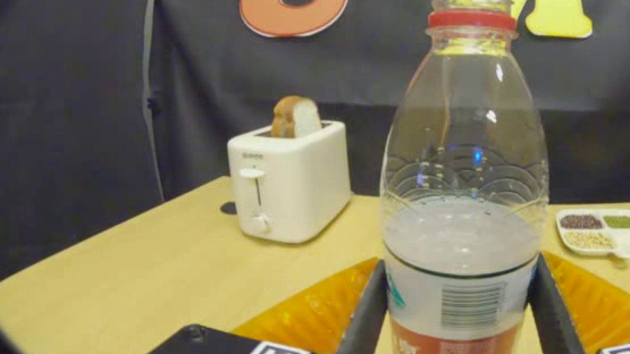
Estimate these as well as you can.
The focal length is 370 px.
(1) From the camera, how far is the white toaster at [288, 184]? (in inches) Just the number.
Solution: 20.0
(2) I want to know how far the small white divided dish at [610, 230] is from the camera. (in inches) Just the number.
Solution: 16.1
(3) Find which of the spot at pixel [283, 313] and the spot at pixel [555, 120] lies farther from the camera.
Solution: spot at pixel [555, 120]
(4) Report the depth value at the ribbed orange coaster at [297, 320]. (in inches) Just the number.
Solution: 4.4
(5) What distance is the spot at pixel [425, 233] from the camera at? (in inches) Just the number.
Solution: 4.3
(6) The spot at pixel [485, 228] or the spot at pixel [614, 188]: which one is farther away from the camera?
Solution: spot at pixel [614, 188]
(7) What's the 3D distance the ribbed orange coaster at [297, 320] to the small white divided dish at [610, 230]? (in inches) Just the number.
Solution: 20.3
